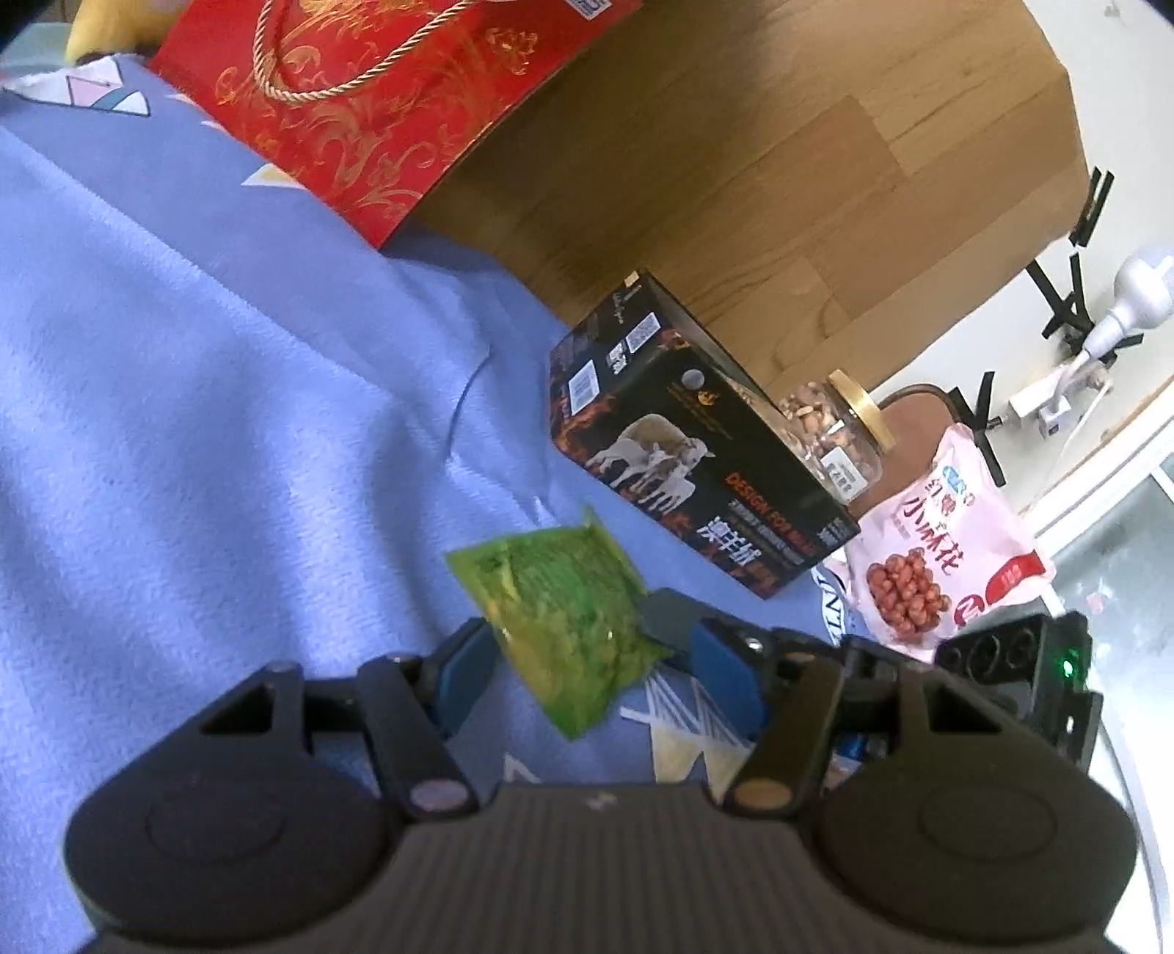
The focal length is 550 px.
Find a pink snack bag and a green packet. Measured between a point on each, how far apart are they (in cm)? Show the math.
Pink snack bag: pixel (939, 555), depth ≈ 51.0 cm
Green packet: pixel (560, 594), depth ≈ 18.8 cm
Difference across the image ≈ 38.3 cm
Depth difference = 51.0 − 18.8 = 32.2 cm
Total distance = √(difference across the image² + depth difference²) = √(38.3² + 32.2²) = 50.0 cm
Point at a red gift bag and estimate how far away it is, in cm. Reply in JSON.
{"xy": [360, 97], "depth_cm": 19.5}
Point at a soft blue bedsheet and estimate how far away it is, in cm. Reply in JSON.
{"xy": [254, 422], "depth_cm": 13.4}
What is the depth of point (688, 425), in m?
0.270
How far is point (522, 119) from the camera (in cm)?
31.2
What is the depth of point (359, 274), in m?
0.213
